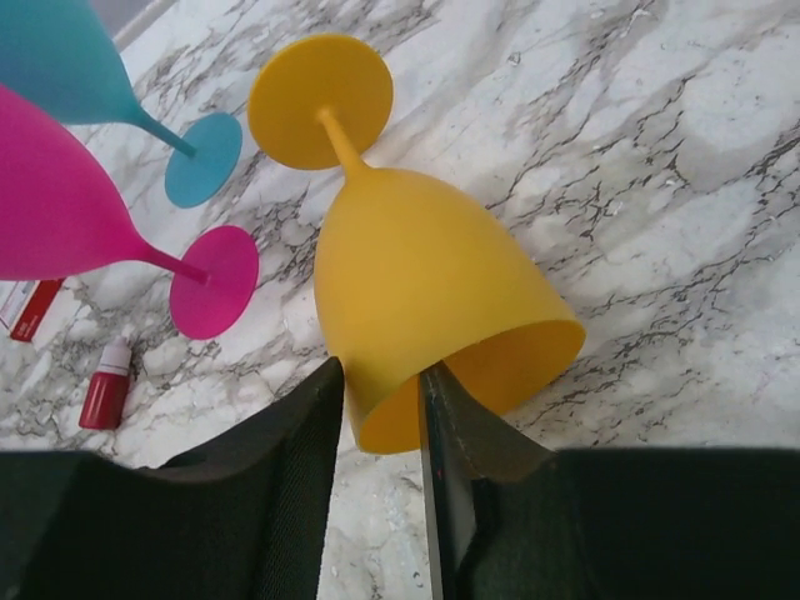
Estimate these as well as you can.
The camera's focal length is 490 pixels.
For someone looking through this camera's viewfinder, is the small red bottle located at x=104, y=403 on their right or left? Left.
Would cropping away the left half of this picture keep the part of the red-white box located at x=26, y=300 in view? No.
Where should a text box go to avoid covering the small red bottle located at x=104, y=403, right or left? Right.
